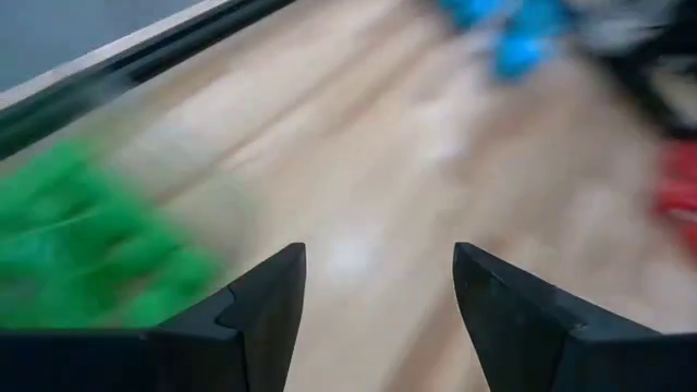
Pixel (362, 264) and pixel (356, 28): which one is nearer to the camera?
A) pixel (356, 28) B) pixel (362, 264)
B) pixel (362, 264)
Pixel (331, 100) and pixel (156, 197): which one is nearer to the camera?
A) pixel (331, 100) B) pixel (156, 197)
B) pixel (156, 197)
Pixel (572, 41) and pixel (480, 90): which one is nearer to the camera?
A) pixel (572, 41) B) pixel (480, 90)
B) pixel (480, 90)
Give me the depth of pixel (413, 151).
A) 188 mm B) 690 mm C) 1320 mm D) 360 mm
D) 360 mm
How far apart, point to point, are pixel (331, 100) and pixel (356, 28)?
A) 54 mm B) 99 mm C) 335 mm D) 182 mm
B) 99 mm
